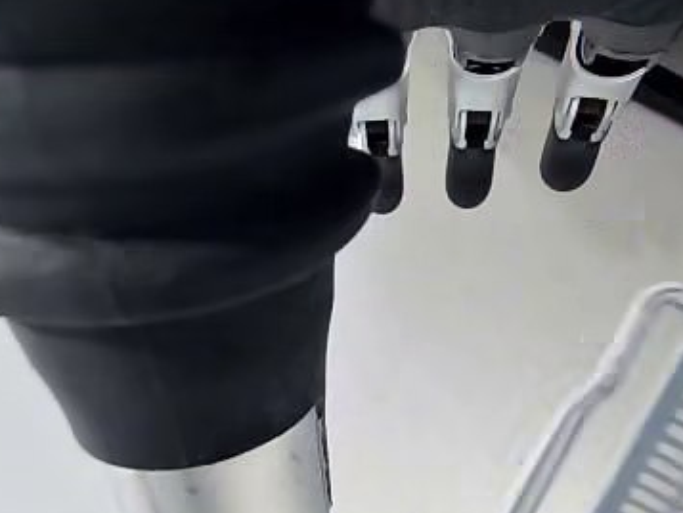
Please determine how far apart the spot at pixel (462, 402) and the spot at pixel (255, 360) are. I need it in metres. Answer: My estimate is 0.668 meters.
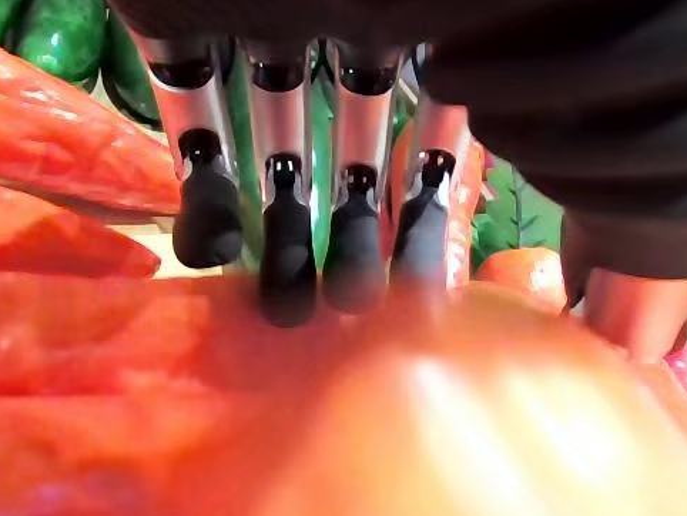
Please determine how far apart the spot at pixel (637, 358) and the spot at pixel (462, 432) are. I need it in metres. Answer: My estimate is 0.041 meters.
